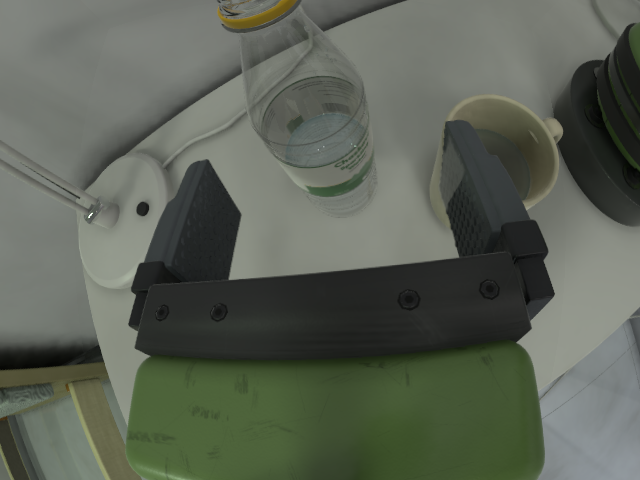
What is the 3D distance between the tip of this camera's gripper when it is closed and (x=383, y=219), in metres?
0.147

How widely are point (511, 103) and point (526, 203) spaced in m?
0.071

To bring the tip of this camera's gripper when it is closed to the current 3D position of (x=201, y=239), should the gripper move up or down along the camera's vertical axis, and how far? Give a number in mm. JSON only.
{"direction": "down", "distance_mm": 29}

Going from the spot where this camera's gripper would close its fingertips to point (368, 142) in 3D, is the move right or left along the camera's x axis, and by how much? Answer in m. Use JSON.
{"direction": "right", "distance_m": 0.025}

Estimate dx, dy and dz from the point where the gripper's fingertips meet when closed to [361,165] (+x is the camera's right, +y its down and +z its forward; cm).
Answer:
(2.2, -1.7, 6.0)

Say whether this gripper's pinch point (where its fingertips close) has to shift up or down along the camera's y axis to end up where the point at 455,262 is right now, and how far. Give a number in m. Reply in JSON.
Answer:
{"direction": "down", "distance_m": 0.034}

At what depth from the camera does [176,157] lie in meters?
0.332

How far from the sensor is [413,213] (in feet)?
0.855

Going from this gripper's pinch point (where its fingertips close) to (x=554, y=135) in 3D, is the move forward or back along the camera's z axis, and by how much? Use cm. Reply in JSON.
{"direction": "forward", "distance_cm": 3.7}

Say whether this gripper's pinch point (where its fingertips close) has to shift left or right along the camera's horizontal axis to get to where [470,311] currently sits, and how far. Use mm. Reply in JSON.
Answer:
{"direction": "right", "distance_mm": 27}

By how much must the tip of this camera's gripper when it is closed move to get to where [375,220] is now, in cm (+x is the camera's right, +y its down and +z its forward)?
(4.4, 1.2, 13.9)

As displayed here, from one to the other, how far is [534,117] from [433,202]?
0.354ft

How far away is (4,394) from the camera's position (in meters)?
0.549

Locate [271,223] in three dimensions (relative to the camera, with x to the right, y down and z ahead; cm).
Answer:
(-4.5, -1.5, 28.8)

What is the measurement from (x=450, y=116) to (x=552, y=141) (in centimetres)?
7.1

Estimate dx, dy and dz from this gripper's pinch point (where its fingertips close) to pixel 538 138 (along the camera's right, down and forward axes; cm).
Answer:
(14.3, -4.0, 3.9)

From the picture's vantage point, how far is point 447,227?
252 millimetres

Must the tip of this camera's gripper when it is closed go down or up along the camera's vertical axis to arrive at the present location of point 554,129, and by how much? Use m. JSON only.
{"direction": "up", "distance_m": 0.047}

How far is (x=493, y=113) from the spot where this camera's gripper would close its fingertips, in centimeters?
14.3

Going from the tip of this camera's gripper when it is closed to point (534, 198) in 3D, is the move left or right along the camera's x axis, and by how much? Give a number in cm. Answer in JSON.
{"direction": "right", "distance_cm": 12.1}
